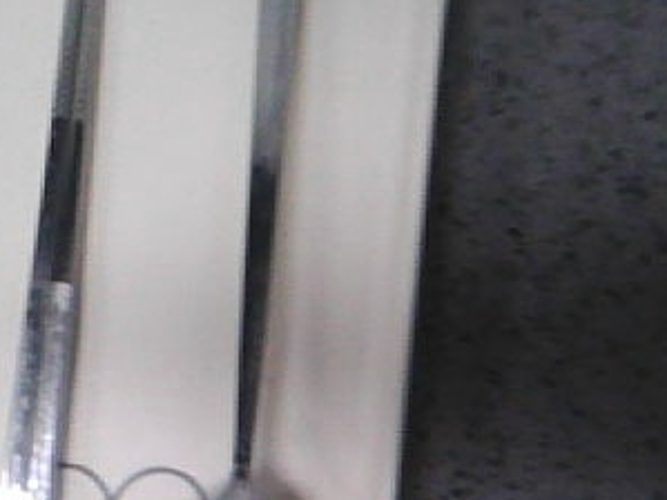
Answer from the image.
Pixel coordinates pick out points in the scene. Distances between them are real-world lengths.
I want to know how far the spot at pixel column 623, row 41 is from the spot at pixel column 460, row 411.
Answer: 3.4 inches
What's the distance from my viewpoint to the spot at pixel column 458, row 304?
Answer: 9.4 inches
The spot at pixel column 112, row 45 is how far from the camera?
Answer: 9.5 inches
Let me know the depth of the spot at pixel column 54, row 130.
Answer: 9.4 inches
What's the range from the camera to the spot at pixel column 3, row 398?
Answer: 9.4 inches
Check whether the distance from the camera to the spot at pixel column 623, row 41 exceeds 14 inches. (yes/no)
Answer: no
